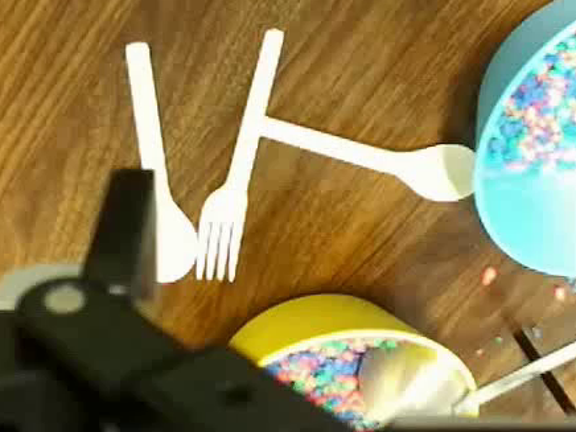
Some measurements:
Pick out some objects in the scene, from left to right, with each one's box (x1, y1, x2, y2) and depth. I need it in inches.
- white plastic fork: [197, 29, 284, 281]; 21.2 in
- yellow bowl: [230, 295, 476, 421]; 22.1 in
- white plastic spoon: [262, 118, 476, 202]; 21.7 in

